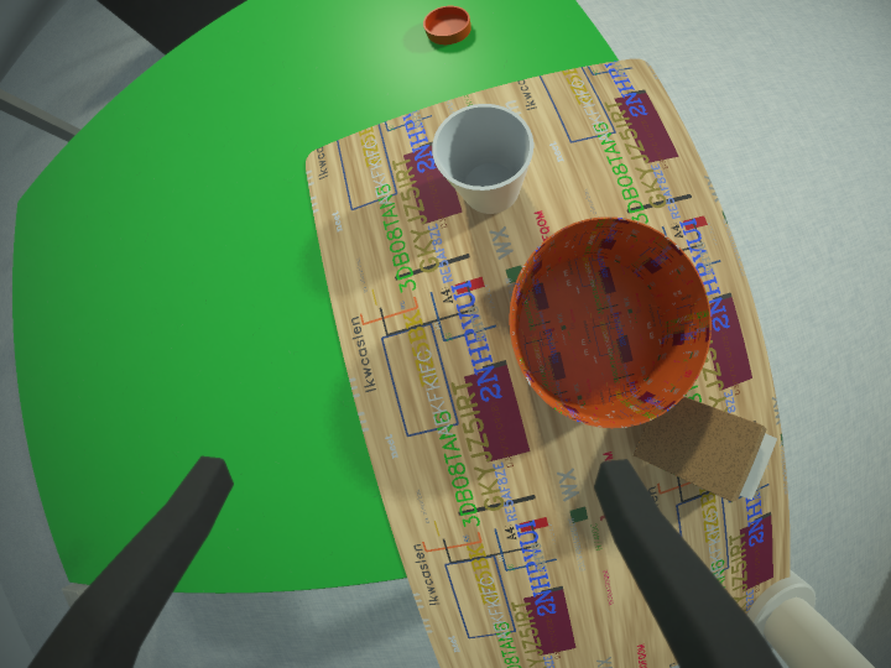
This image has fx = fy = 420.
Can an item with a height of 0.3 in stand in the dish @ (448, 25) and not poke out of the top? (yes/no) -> Yes
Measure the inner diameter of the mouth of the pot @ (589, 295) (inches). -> 5.5
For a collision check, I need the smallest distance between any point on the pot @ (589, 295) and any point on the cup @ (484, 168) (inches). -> 2.0
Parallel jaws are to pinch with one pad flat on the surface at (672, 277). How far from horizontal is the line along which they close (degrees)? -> 2
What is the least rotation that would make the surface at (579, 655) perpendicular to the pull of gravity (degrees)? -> 0
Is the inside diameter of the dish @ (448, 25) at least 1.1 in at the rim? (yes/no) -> Yes
